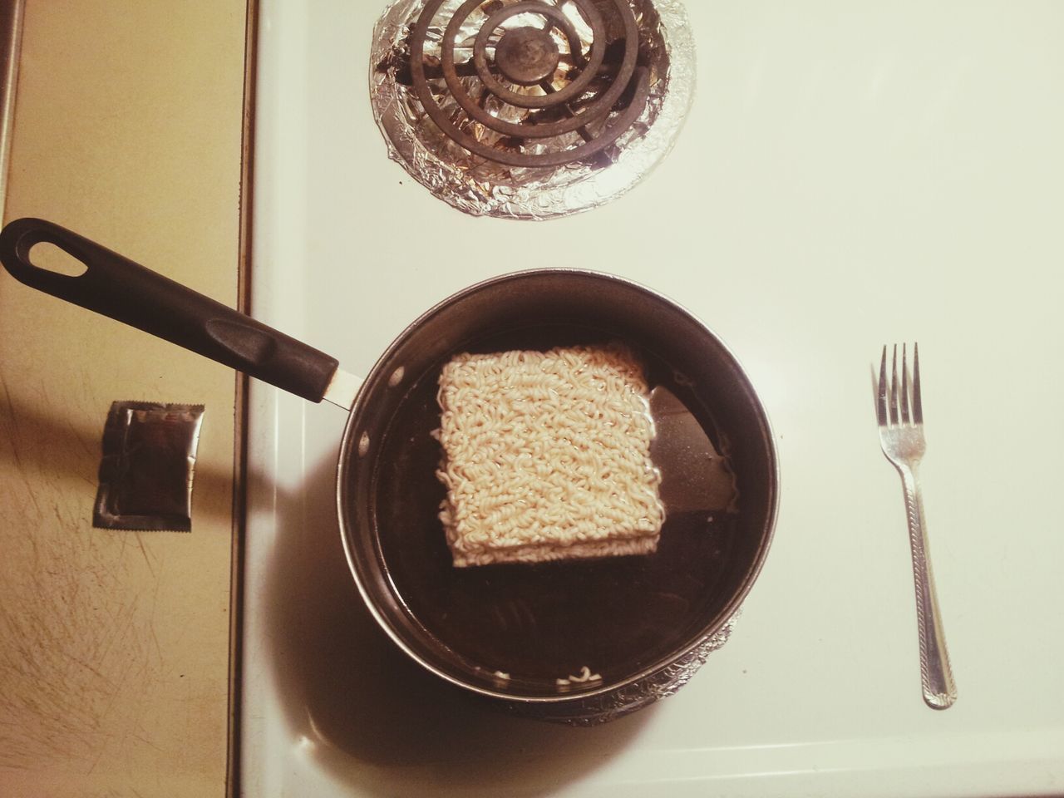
What distance is pixel (x=3, y=672) from the camera at in m? A rough figure will do.
=> 0.39 m.
Depth estimate for the fork seen at (x=908, y=459), please. Measure in m. A rough figure will do.
=> 0.41 m.
Check whether the distance from the camera to the fork handle seen at (x=926, y=603) exceeds 0.8 m.
=> Nope.
Compute the depth of the silver seasoning packet seen at (x=148, y=466) in camera coordinates. Measure in m. A rough figure will do.
=> 0.41 m.
What depth would a depth sensor at the camera report for the block of instant ramen noodle in m? A rough figure will do.
=> 0.39 m.
Estimate the distance that separates the silver seasoning packet seen at (x=148, y=466) and the fork handle seen at (x=926, y=603). Measure in m. A rough figure will do.
=> 0.38 m.
What is the distance between the camera and the fork tine seen at (x=916, y=386) in m? A rough figure will do.
=> 0.42 m.
